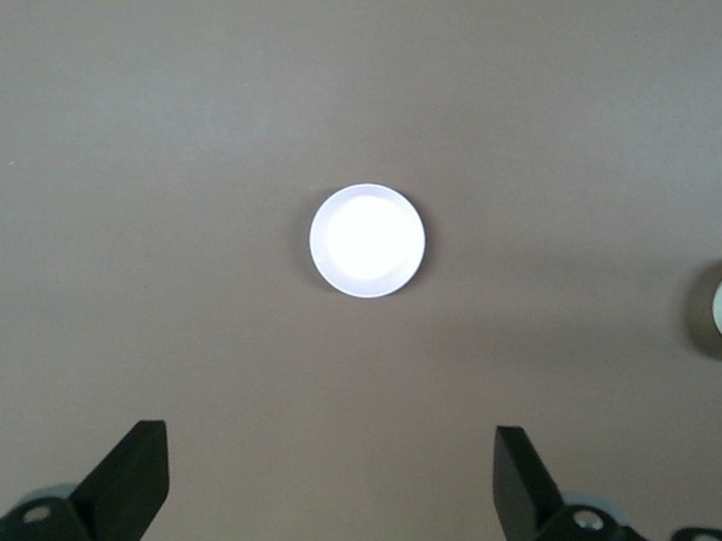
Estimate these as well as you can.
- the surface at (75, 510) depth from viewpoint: 11.3 cm
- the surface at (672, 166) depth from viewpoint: 59.4 cm
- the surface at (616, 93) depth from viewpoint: 58.5 cm
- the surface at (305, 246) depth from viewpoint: 62.7 cm
